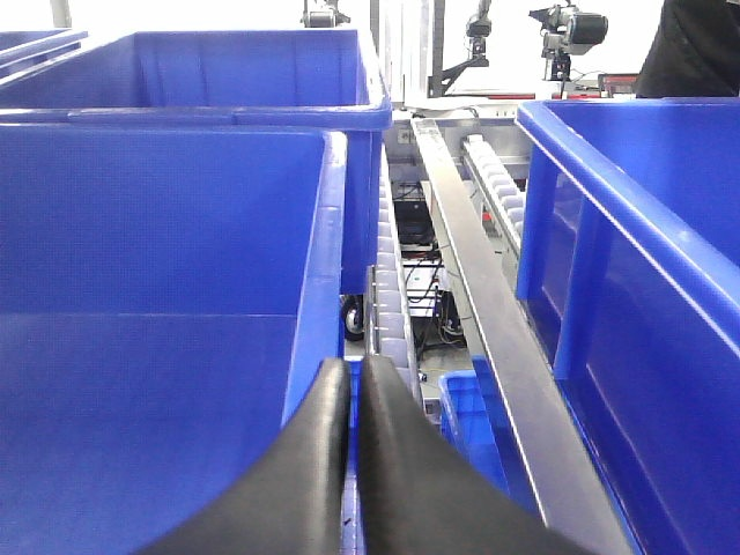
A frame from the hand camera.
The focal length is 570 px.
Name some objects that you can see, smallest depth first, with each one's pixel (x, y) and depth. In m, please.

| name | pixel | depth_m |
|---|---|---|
| metal rail | [571, 498] | 0.284 |
| blue plastic bin | [629, 273] | 0.314 |
| blue plastic bin | [168, 297] | 0.466 |
| blue plastic bin | [324, 79] | 0.874 |

